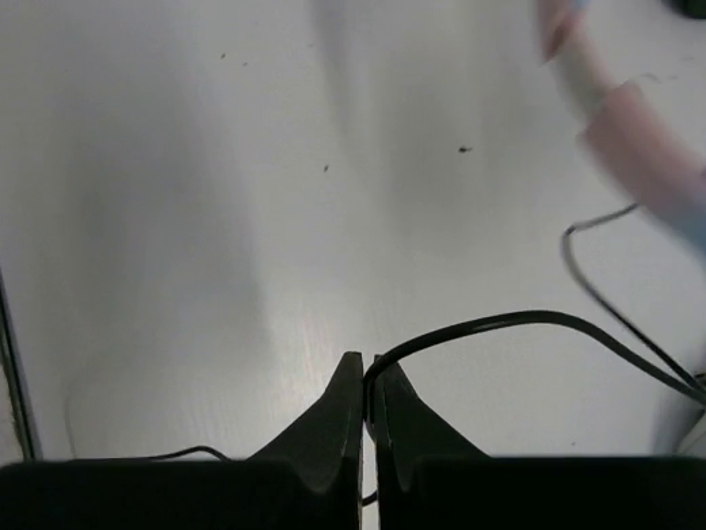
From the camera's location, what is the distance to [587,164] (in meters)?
0.41

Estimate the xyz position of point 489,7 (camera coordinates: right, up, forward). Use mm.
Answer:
(101, 189, 393)

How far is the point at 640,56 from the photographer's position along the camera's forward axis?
1.380 feet

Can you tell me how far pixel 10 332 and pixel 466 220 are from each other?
301 millimetres

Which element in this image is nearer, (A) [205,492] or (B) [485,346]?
(A) [205,492]

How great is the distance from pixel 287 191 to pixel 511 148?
169mm

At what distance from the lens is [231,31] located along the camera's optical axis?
0.35 m

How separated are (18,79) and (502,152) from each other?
31.6cm

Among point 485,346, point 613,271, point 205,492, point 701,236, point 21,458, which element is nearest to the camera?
point 205,492

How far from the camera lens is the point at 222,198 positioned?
0.35 metres

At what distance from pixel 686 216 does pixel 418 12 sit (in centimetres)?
29.7

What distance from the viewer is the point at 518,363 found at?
0.39m

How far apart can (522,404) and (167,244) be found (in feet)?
0.90

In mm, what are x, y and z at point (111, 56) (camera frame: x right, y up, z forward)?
(-148, 128, 337)

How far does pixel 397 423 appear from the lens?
0.09 m

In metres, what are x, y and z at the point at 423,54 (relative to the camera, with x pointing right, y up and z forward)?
(0.050, 0.149, 0.381)

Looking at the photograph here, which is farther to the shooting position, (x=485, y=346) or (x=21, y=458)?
(x=485, y=346)

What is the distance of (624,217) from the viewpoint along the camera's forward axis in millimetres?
414

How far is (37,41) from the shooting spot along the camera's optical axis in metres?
0.33

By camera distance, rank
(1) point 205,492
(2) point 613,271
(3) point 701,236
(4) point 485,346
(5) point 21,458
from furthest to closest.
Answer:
(2) point 613,271, (4) point 485,346, (5) point 21,458, (3) point 701,236, (1) point 205,492

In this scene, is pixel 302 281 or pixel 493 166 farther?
pixel 493 166

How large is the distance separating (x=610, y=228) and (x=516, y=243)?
0.08 meters

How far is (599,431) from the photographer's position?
15.93 inches
